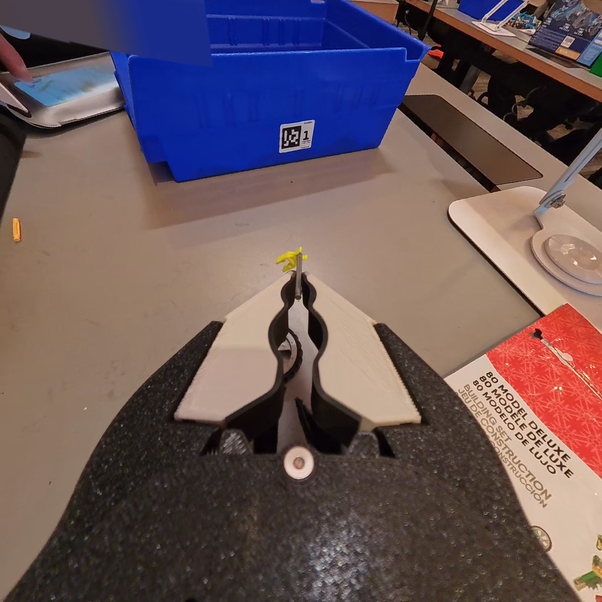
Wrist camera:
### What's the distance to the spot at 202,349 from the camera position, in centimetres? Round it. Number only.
8

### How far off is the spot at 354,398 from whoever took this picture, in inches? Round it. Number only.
3

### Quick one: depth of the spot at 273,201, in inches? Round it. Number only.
10

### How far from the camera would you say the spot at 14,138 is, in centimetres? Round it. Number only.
26

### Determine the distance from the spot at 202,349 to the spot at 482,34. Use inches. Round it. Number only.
83

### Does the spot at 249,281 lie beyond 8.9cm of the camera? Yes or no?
yes

